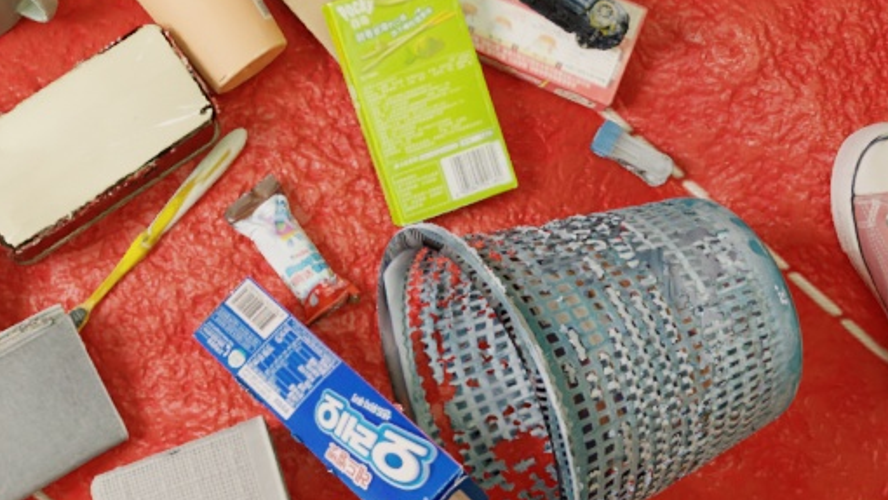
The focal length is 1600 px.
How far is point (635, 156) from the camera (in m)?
1.068
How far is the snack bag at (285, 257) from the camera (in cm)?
105.5
